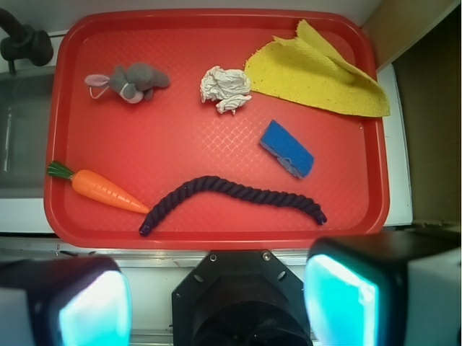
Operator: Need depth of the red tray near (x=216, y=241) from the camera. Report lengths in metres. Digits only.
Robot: 0.260
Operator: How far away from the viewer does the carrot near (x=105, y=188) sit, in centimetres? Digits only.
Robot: 26.2
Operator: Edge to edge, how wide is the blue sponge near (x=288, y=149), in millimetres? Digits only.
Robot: 32
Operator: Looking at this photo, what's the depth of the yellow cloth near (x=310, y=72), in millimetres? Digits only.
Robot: 280
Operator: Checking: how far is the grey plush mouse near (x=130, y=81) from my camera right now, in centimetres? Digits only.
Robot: 25.5
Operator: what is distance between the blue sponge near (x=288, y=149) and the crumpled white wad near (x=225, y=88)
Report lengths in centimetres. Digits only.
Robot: 9.7
